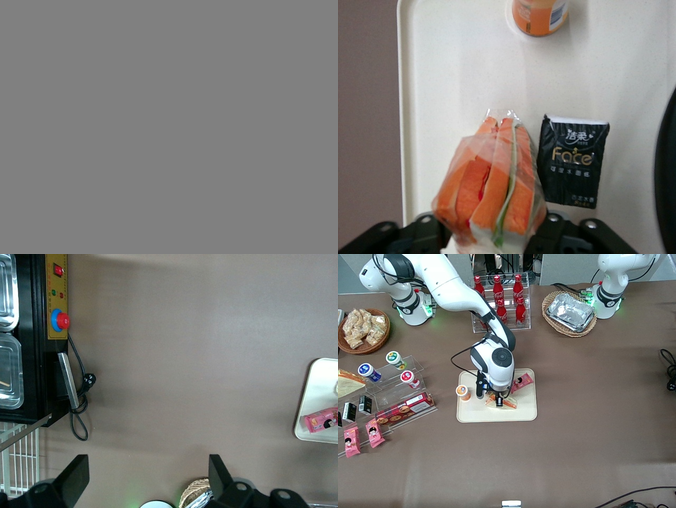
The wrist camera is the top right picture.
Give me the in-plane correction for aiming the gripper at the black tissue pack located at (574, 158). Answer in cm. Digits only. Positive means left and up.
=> [-6.1, 2.7]
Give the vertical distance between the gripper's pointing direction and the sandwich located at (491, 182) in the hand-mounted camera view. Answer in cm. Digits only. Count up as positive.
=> 3.1
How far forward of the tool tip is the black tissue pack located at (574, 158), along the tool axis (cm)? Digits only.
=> 1.0
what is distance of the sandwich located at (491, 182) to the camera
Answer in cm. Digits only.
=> 10.4
